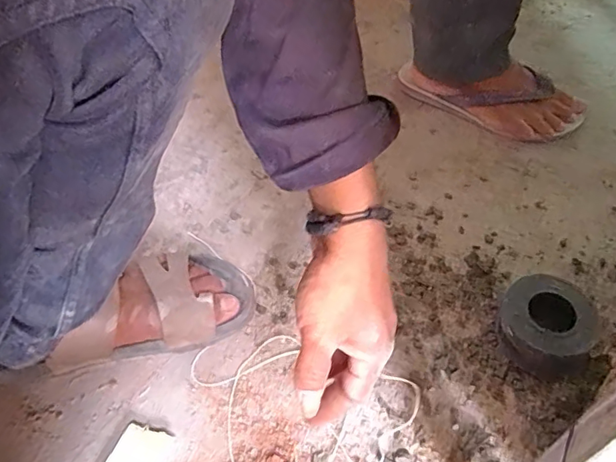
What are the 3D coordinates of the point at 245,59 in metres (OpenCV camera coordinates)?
(-0.036, -0.102, 0.303)

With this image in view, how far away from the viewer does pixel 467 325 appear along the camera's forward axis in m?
0.486

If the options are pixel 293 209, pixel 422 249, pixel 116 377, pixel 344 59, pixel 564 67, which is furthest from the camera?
pixel 564 67

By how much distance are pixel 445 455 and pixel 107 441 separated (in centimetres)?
29.3

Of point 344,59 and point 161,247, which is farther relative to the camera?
point 161,247

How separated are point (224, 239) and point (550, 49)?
56.9 centimetres

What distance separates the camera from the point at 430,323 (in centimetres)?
49.3

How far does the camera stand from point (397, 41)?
2.757 ft

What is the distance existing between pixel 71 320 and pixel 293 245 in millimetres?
234

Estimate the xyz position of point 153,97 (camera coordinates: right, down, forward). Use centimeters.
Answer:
(-7.7, -6.7, 26.0)

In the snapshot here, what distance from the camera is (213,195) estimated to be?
64.0 centimetres

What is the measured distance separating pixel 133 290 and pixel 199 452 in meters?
0.158

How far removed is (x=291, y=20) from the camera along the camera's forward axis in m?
0.281

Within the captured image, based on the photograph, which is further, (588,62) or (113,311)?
(588,62)

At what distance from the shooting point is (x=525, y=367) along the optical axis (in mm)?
450

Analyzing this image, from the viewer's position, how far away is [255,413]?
0.463 m

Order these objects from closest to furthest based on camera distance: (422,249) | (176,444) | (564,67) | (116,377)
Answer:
1. (176,444)
2. (116,377)
3. (422,249)
4. (564,67)

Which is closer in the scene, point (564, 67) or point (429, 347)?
point (429, 347)

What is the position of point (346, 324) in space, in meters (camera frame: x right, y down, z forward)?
(0.024, 0.056, 0.303)

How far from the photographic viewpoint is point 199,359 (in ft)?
1.643

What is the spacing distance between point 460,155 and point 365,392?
0.386 metres

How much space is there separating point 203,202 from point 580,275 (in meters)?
0.439

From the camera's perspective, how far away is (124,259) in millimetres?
407
